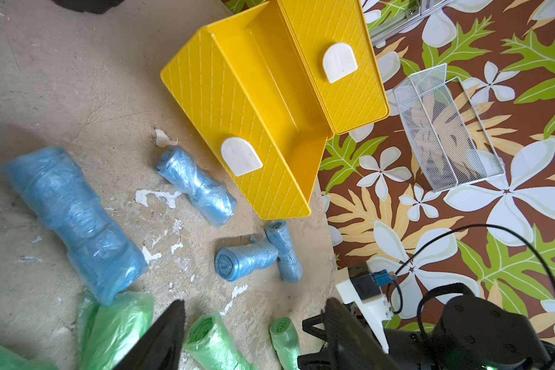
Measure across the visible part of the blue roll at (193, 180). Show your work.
True span ≈ 10.5 cm
Edges: (164, 152), (231, 217)
Apparent span = √((231 − 164)² + (217 − 152)²) = 93 px
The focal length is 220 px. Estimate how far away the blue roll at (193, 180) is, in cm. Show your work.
Distance from the camera = focal length × true span / apparent span = 220 × 10.5 / 93 = 24.8 cm
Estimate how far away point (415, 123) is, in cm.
55.2
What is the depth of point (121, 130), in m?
0.220
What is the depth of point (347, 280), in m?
0.258
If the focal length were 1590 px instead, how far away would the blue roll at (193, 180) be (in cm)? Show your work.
Distance from the camera = focal length × true span / apparent span = 1590 × 10.5 / 93 = 179.5 cm
